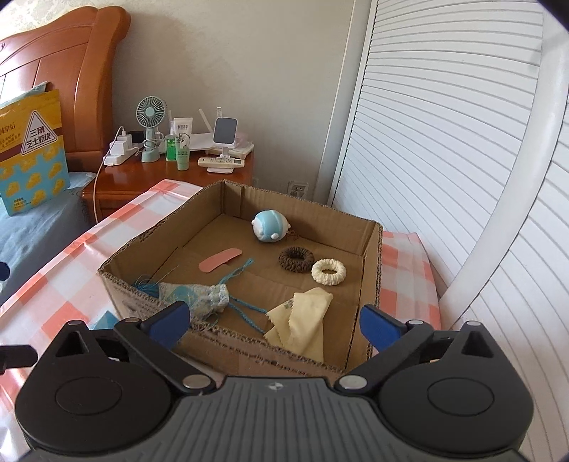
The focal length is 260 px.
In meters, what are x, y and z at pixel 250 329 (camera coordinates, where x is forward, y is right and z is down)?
(0.265, -0.026, 0.088)

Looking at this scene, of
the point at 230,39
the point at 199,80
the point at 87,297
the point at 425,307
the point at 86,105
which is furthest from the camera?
the point at 199,80

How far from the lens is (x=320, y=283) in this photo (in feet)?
1.088

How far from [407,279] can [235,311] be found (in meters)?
0.263

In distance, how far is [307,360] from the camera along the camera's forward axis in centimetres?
17.4

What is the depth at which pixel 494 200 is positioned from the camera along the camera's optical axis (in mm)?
285

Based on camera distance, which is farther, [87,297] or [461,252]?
[461,252]

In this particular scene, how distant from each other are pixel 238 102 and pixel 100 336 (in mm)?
966

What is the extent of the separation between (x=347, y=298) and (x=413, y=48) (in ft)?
1.990

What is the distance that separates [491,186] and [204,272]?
0.426m

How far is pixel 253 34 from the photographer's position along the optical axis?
2.307 ft

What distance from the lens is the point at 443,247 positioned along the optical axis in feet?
1.331

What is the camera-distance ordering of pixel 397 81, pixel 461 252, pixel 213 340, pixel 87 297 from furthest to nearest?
pixel 397 81 → pixel 461 252 → pixel 87 297 → pixel 213 340

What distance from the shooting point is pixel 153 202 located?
461 millimetres

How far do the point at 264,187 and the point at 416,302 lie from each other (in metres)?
0.860

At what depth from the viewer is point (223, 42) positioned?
714 mm

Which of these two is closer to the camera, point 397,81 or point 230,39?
point 397,81

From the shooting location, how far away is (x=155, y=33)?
25.58 inches

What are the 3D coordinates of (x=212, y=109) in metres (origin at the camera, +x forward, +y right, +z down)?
(0.868, -0.232, -0.496)

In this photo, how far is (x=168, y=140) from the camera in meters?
0.727

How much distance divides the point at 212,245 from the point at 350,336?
22.0 cm

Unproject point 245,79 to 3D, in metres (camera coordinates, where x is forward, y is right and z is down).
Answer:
(0.808, -0.110, -0.585)

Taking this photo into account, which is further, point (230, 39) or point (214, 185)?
point (230, 39)
